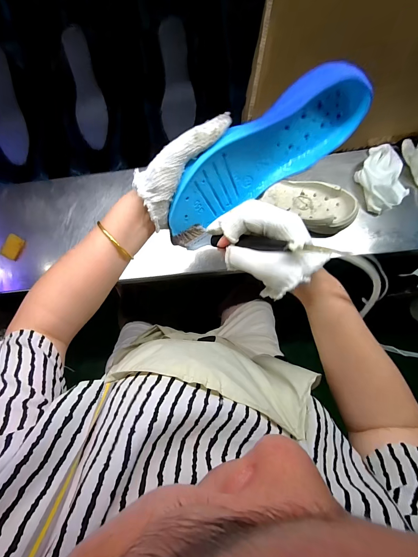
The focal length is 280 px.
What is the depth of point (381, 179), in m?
0.51
